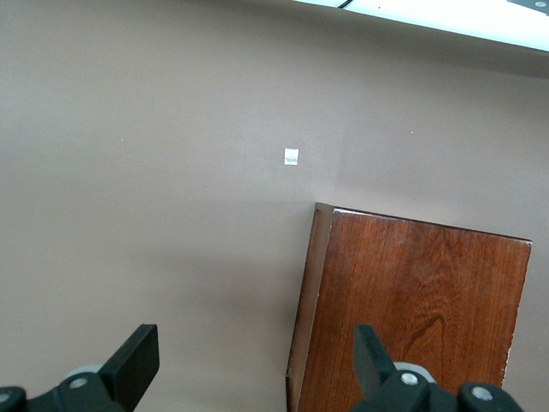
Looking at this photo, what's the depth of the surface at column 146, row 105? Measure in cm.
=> 60.7 cm.
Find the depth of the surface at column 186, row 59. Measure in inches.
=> 23.7 in.
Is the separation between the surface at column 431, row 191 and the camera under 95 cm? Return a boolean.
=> True
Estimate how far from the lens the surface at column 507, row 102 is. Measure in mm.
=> 613 mm.
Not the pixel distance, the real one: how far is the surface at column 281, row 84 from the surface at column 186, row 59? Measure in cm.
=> 17.9 cm.
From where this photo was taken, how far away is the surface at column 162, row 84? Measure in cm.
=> 60.5 cm.
